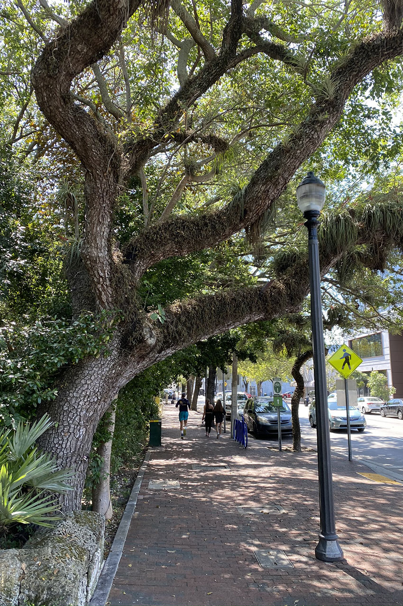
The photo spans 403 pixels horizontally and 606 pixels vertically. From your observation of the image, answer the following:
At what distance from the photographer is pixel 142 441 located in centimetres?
1427

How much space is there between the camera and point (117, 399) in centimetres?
794

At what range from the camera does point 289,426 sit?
17938mm

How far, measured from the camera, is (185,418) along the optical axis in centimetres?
1817

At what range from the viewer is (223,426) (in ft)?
76.5

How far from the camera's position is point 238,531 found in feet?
20.6

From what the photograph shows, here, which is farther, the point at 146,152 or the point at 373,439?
the point at 373,439

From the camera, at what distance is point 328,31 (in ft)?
26.9

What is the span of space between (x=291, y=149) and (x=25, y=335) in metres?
4.41

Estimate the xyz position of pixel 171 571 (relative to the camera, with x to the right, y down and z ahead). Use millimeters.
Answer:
(-328, 2924, 4840)

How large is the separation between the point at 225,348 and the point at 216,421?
3064 millimetres

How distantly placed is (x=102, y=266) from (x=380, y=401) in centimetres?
3707

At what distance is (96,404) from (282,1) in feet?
25.1

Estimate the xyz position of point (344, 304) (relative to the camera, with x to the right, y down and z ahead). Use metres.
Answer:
(4.39, 0.05, 13.62)

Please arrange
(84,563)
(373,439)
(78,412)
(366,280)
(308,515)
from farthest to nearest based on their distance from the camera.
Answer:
(373,439), (366,280), (308,515), (78,412), (84,563)

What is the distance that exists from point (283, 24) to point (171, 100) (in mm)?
2809

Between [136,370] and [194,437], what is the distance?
43.7 ft

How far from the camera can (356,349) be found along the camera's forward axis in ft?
145

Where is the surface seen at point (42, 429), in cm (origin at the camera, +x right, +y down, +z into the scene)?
(-165, 132, 463)

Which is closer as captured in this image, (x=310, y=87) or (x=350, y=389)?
(x=310, y=87)

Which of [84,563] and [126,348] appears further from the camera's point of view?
[126,348]

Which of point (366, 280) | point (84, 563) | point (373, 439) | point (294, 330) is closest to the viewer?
point (84, 563)

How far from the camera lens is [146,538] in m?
5.91
